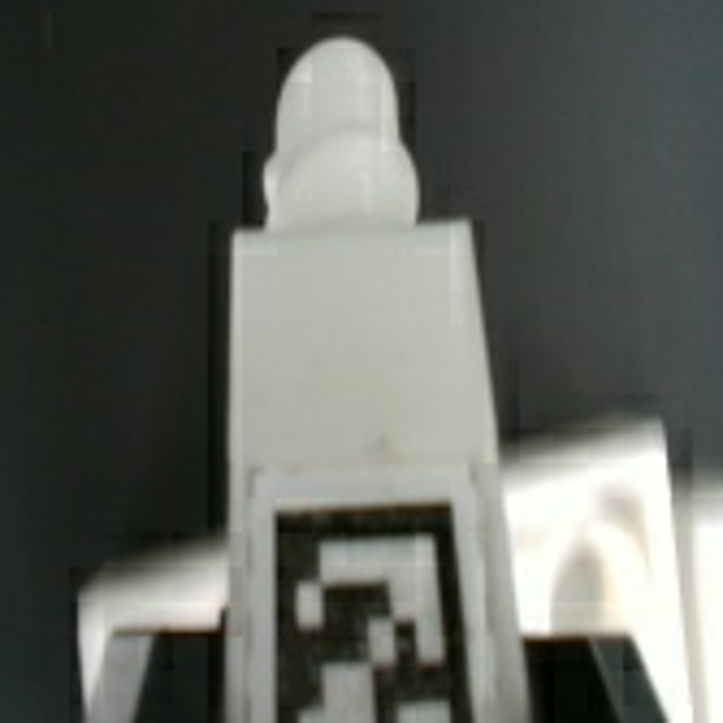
depth check: the spot at pixel x=119, y=603 beyond the spot at pixel x=551, y=123? Reply YES or NO.
Answer: NO
I'd like the distance from the camera to the spot at pixel x=621, y=448.
Answer: 206 mm
Find the distance between the spot at pixel x=603, y=560 and the camera.
Answer: 199 mm
distance the spot at pixel x=145, y=603 and the spot at pixel x=621, y=448
Answer: 141 mm
What depth does the camera see the spot at pixel x=564, y=478 at?
Answer: 200 mm
How far away from the viewer does the spot at pixel x=599, y=158 sit?
Answer: 231 mm
Give me the range from the camera to the spot at pixel x=145, y=603.
Answer: 195 mm
Distance from the spot at pixel x=599, y=158 to the spot at pixel x=603, y=560?
Answer: 77 mm
